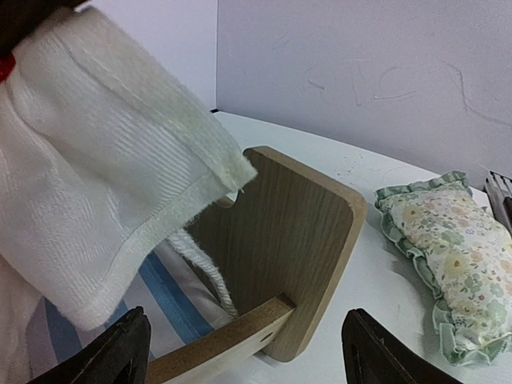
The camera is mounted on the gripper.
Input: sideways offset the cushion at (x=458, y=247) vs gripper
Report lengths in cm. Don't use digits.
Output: right twenty centimetres
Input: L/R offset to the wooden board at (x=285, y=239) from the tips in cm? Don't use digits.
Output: right two centimetres
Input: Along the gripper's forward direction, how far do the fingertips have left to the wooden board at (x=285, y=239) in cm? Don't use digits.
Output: six centimetres
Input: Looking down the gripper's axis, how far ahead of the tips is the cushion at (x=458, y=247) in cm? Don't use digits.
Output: ten centimetres
